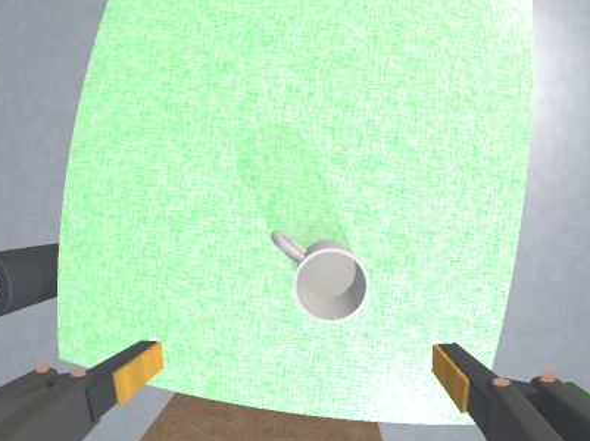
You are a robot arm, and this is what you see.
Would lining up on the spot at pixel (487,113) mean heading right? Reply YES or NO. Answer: YES
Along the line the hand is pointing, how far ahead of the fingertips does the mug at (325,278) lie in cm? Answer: 28.0
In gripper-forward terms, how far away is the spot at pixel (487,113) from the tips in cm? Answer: 28.3
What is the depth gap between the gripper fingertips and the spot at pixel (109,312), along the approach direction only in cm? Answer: 27.8
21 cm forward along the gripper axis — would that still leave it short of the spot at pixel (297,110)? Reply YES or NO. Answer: YES
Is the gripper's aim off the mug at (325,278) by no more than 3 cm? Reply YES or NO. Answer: YES
